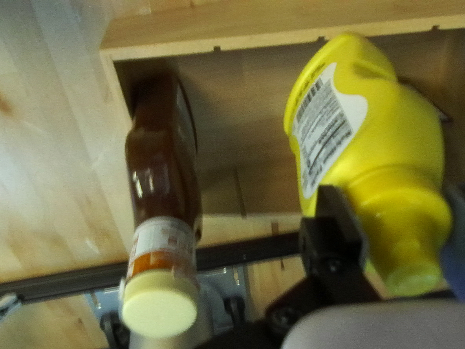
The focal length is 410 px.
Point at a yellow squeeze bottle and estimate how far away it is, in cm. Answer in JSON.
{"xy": [360, 121], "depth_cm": 16.2}
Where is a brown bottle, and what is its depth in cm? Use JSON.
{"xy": [158, 310], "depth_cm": 20.4}
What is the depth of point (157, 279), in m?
0.201
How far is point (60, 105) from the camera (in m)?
0.342
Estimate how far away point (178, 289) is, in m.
0.201
